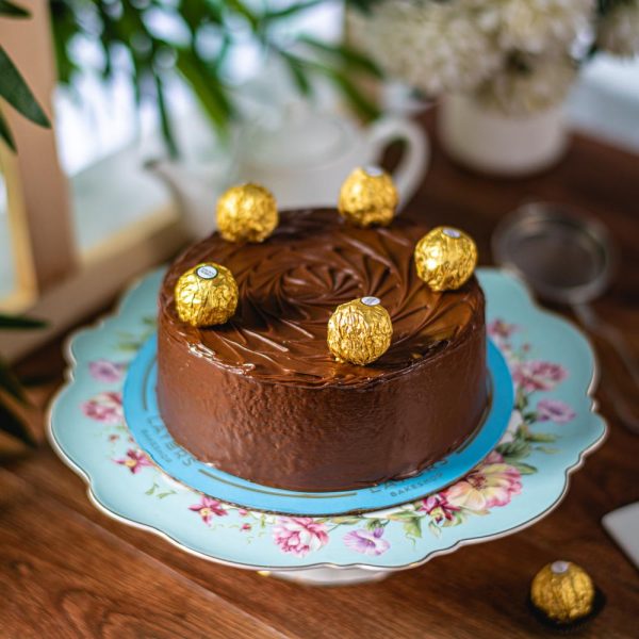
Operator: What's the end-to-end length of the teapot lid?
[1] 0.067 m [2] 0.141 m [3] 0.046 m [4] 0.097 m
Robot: 1
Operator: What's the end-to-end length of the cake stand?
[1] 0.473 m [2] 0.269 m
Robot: 2
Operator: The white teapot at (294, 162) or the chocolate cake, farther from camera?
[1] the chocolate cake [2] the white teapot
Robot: 2
